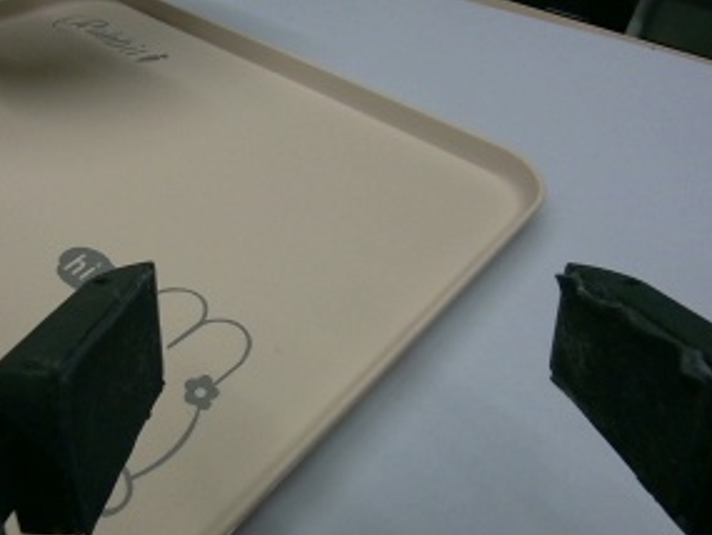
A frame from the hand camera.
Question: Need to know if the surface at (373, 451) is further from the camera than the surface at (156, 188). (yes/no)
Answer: No

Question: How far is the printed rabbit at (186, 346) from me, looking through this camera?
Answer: Approx. 7 in

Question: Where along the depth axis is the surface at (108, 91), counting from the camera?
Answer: Approx. 12 in

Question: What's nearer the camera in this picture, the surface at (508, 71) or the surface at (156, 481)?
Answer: The surface at (156, 481)

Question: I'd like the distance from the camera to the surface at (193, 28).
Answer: Approx. 14 in

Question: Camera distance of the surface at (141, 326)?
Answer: Approx. 3 in

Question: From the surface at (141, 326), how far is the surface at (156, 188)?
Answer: Approx. 7 in

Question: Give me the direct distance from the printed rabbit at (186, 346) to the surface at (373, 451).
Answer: Approx. 3 in

